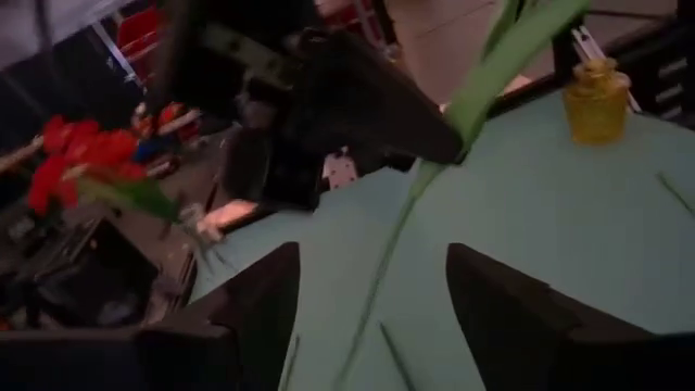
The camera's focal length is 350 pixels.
[request] Sanity check: how long is the yellow jar really?
A. 45 centimeters B. 11 centimeters C. 22 centimeters
[reply] B. 11 centimeters
